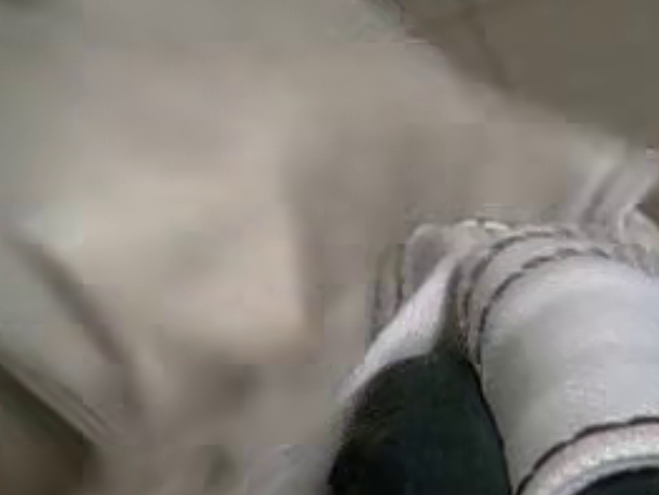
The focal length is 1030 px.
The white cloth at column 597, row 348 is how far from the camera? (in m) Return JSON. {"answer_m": 0.079}
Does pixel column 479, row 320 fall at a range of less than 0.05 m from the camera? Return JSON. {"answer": false}
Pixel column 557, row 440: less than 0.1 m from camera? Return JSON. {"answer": true}
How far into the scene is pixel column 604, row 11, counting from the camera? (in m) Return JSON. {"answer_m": 0.942}
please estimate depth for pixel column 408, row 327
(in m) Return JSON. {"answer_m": 0.100}
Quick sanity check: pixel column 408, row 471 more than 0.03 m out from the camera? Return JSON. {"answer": true}
